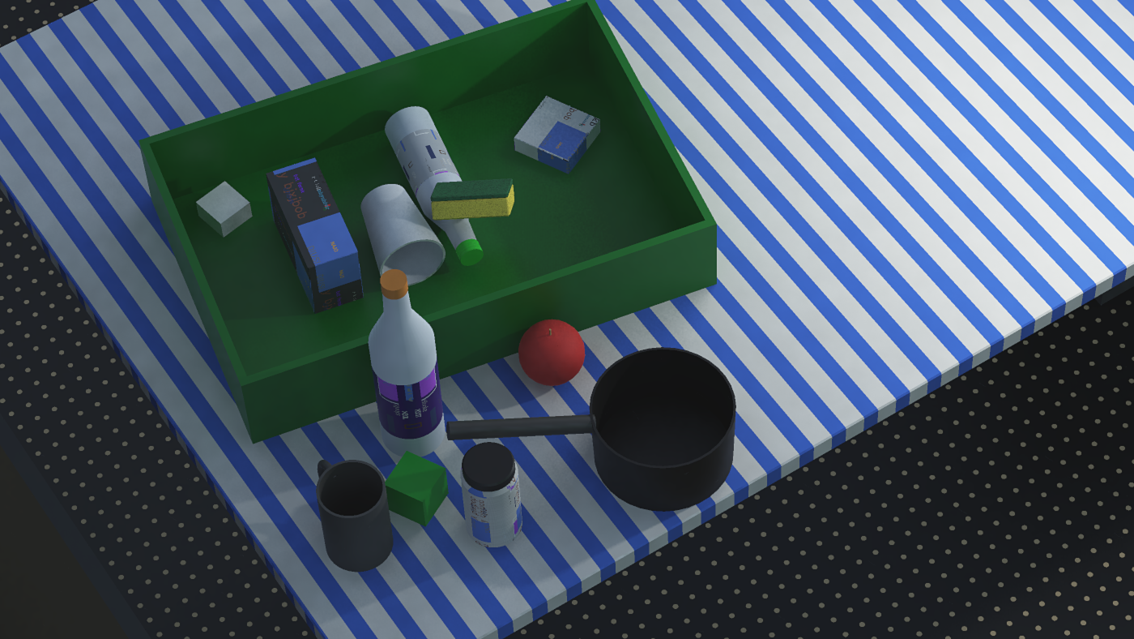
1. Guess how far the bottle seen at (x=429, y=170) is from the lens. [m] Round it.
4.1
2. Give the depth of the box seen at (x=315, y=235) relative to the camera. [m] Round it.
4.0
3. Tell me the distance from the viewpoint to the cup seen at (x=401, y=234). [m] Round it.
4.0
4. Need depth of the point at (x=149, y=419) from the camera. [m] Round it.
5.0
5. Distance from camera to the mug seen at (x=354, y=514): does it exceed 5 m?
no
